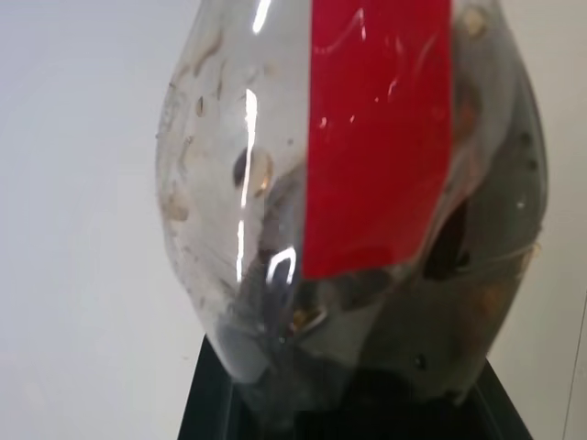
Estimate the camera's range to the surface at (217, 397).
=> 6 centimetres from the camera.
